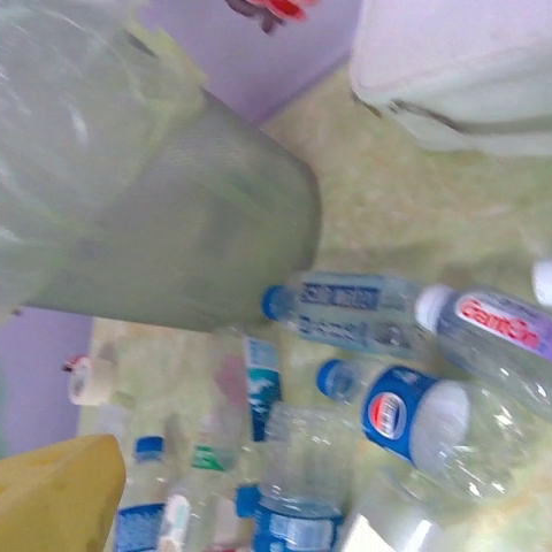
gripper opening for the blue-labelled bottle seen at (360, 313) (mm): 52
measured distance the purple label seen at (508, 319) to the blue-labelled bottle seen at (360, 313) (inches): 3.9
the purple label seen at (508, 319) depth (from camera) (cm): 24.5
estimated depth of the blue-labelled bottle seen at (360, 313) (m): 0.308
